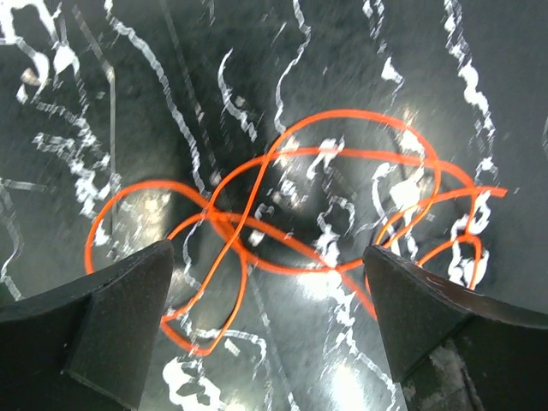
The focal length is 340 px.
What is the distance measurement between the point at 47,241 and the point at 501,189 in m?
0.233

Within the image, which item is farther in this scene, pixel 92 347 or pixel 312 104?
pixel 312 104

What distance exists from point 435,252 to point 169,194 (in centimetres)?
14.3

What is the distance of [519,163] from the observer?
0.568ft

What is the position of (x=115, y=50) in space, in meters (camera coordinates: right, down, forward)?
(-0.070, -0.069, 0.145)

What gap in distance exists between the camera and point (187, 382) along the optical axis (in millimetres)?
186

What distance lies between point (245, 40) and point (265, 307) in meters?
0.132

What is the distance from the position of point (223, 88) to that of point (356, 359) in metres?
0.164

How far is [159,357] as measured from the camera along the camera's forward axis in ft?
0.594

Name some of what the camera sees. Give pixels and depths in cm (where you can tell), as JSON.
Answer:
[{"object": "orange cable", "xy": [368, 116]}, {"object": "orange cables", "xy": [224, 219]}, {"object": "glossy counter", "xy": [155, 120], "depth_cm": 15.3}]

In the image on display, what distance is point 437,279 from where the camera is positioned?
0.101m

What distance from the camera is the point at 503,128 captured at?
0.168 metres

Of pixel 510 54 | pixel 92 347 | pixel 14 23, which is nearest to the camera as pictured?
pixel 92 347

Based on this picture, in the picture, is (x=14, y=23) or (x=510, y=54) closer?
(x=14, y=23)

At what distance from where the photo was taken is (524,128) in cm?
16.9

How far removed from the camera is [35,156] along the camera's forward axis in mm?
152

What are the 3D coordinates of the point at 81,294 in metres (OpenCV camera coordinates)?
(-0.050, 0.022, 0.085)

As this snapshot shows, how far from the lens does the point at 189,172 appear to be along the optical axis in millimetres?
159
